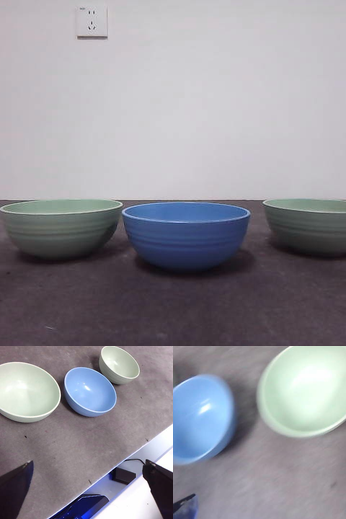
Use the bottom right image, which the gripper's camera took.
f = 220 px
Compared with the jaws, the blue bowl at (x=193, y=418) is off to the left.
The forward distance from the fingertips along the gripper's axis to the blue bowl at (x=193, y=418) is 280 millimetres.
